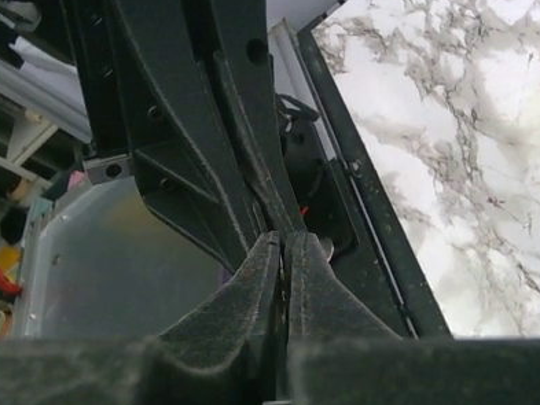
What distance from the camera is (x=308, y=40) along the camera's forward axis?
0.674m

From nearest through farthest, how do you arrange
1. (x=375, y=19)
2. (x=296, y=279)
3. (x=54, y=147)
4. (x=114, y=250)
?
1. (x=296, y=279)
2. (x=375, y=19)
3. (x=114, y=250)
4. (x=54, y=147)

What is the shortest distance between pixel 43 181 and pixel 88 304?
86.94 inches

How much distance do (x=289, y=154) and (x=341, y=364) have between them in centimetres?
48.7

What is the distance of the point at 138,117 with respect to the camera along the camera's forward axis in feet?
0.628

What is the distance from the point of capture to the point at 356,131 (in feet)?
1.780

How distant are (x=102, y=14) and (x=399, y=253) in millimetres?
334

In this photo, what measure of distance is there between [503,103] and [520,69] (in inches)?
1.38

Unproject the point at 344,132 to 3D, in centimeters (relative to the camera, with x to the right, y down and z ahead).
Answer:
(7.7, -7.3, 55.4)

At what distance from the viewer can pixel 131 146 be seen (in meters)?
0.197

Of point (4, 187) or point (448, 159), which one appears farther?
point (4, 187)

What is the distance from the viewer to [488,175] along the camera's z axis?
416 mm

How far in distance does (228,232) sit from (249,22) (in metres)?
0.069

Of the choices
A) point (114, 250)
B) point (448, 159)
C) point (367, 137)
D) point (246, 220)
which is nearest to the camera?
point (246, 220)

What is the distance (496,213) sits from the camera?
1.305 feet

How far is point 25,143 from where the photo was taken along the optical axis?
2.512 meters

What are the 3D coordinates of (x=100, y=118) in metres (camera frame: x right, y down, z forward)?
(-0.063, -0.032, 0.206)

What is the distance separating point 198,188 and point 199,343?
0.349 ft

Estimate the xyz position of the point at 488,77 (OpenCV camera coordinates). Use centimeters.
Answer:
(19.3, -11.1, 45.7)

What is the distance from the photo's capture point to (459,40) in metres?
0.499

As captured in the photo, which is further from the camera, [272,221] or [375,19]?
[375,19]

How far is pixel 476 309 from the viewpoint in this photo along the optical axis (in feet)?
1.240

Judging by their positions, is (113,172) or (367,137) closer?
(113,172)
